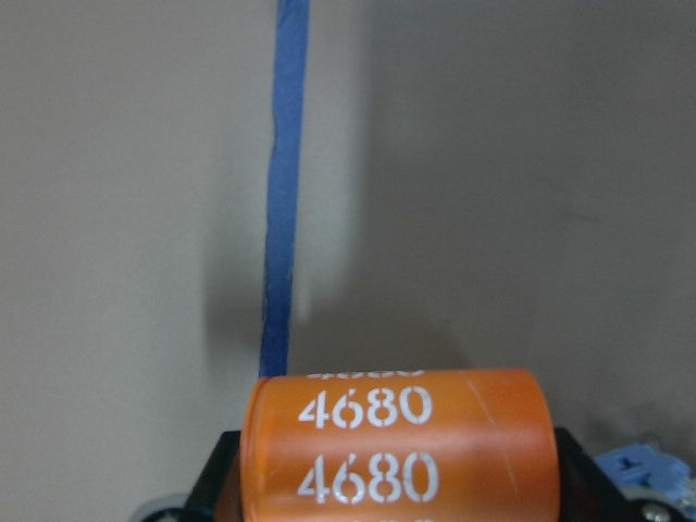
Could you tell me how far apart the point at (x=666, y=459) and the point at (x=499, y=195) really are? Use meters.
Roughly 0.100 m in a straight line.

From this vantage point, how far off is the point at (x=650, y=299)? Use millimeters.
It's about 159 mm away.

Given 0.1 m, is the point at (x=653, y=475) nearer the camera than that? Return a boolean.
false

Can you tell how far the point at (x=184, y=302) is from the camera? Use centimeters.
The point at (x=184, y=302) sits about 16.9 cm away.

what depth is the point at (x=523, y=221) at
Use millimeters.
Maybe 157 mm.

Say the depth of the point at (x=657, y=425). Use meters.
Around 0.166 m.

